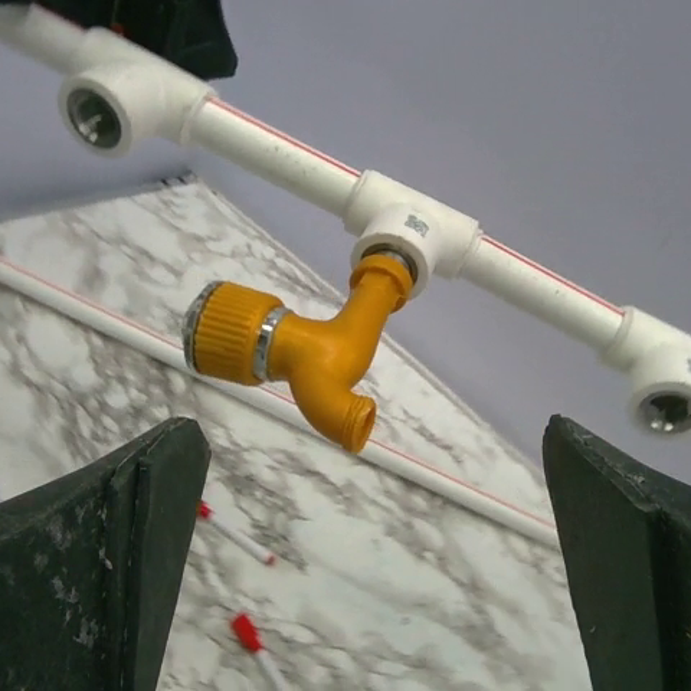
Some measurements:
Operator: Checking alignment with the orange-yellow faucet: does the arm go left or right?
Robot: left
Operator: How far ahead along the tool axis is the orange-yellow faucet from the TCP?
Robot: ~67 mm
